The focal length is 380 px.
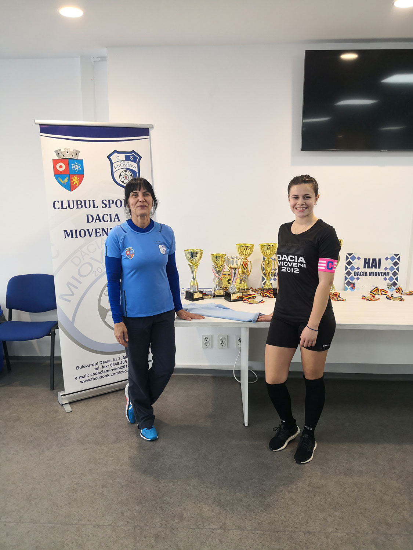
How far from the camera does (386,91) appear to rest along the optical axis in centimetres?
288

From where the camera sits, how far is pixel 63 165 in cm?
275

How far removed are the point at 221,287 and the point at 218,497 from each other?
1.52 metres

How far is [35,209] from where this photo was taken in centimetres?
351

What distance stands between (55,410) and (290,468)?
5.71 ft

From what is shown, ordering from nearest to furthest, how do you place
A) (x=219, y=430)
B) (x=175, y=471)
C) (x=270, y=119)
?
(x=175, y=471)
(x=219, y=430)
(x=270, y=119)

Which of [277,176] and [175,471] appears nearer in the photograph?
[175,471]

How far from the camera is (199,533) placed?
1709 millimetres

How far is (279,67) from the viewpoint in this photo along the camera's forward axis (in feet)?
9.78

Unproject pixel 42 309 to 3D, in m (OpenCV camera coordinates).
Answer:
(-1.52, 0.32, 3.48)

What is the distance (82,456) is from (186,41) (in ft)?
9.94

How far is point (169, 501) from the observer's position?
190 centimetres

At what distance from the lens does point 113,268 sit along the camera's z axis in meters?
2.17

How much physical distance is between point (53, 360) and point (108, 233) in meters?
1.18

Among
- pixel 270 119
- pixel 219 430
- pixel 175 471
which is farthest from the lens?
pixel 270 119

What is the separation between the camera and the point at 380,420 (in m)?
2.64

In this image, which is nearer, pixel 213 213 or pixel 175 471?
pixel 175 471

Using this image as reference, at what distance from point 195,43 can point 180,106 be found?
0.47m

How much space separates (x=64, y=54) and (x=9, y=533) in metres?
3.42

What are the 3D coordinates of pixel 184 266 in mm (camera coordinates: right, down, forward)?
(-197, -79, 3311)

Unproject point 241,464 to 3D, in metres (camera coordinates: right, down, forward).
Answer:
(0.20, 1.10, 2.18)

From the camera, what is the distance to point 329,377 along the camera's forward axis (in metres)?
3.32

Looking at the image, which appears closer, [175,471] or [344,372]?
[175,471]
